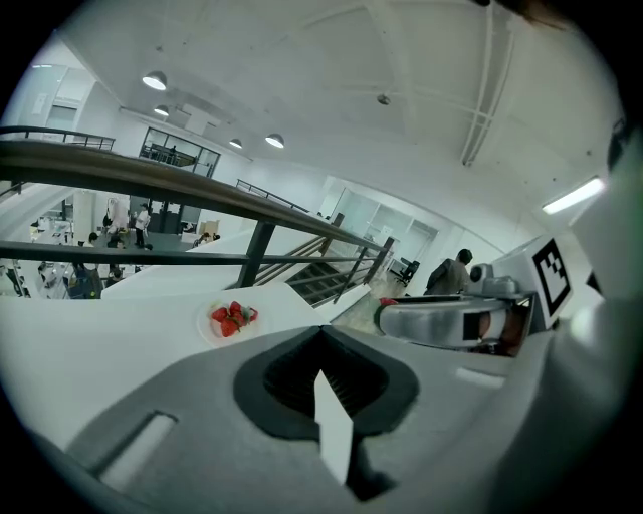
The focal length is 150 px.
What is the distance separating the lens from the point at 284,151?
4.602m

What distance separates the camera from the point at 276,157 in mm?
4781

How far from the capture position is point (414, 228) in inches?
193.13

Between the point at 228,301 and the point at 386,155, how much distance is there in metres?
4.051

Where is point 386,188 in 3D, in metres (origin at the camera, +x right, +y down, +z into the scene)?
(1.466, -1.480, 3.096)

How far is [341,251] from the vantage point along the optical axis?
16.982ft

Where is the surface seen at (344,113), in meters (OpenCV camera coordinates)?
(0.562, -3.407, 2.880)

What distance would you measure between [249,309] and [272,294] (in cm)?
14.4

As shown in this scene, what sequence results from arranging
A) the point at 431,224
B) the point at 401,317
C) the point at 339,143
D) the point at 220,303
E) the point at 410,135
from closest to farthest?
the point at 401,317 < the point at 220,303 < the point at 410,135 < the point at 339,143 < the point at 431,224

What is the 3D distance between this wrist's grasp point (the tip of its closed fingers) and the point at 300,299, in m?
0.430

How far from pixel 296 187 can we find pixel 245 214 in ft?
16.489

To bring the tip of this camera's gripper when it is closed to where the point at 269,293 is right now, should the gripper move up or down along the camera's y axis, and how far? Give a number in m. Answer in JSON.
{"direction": "down", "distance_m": 0.074}

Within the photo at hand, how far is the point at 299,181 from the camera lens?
4.835 meters

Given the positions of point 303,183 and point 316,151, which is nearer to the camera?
point 316,151

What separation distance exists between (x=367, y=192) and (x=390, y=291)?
10.806ft

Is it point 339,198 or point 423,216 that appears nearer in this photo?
point 423,216

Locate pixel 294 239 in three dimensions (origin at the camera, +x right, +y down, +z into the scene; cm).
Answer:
(-55.4, -31.0, 318.3)

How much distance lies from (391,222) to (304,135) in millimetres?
4102

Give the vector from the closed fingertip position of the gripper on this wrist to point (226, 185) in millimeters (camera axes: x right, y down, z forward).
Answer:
(-256, -235, 232)

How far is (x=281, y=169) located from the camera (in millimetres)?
5225

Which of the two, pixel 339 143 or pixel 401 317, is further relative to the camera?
pixel 339 143

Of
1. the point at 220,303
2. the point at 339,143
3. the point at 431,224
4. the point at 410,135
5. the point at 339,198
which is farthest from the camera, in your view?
the point at 339,198

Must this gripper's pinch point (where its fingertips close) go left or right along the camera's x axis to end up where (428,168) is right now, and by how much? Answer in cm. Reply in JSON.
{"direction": "right", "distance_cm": 229.4}

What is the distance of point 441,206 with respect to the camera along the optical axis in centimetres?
250.5

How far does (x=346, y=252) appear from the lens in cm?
518.5

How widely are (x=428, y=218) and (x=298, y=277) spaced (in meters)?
4.210

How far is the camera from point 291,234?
305.6 centimetres
